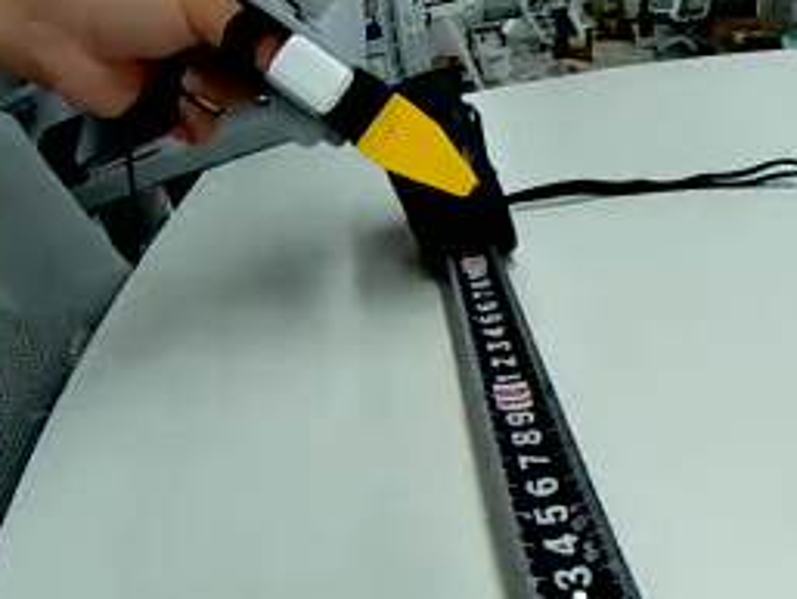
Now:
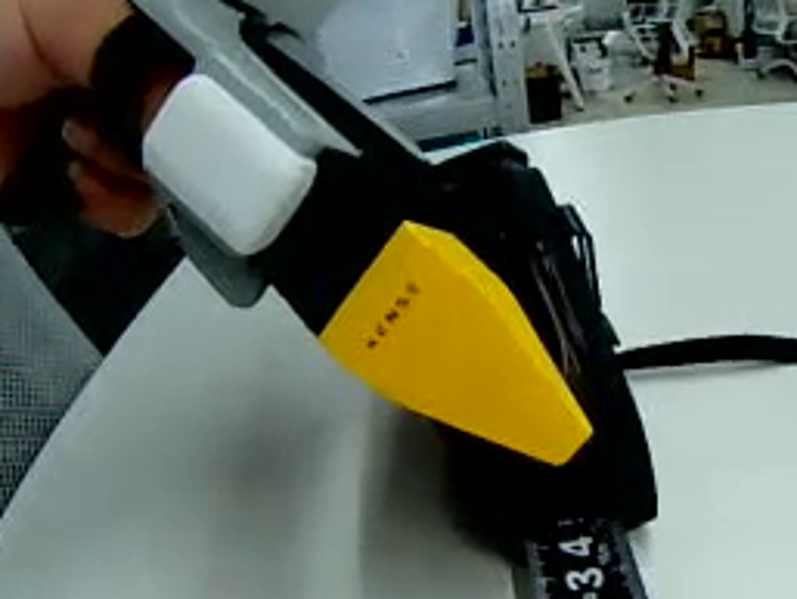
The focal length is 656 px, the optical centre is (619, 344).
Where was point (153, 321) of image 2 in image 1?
[168, 240]
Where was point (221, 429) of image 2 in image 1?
[249, 272]
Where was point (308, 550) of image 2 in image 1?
[323, 302]
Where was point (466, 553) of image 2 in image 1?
[416, 286]
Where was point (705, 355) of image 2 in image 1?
[553, 195]
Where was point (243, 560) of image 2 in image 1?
[281, 314]
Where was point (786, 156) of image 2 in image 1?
[634, 98]
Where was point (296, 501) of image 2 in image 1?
[310, 287]
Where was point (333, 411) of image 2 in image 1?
[325, 251]
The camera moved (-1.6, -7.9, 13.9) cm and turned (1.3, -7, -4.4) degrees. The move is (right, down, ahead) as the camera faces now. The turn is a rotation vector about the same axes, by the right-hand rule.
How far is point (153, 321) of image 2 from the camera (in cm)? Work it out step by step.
In image 1: (168, 240)
Lens distortion: too large to triangulate
Depth by eye ≈ 30.4 cm
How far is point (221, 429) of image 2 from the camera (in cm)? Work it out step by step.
In image 1: (249, 272)
Lens distortion: too large to triangulate
Depth by eye ≈ 21.1 cm
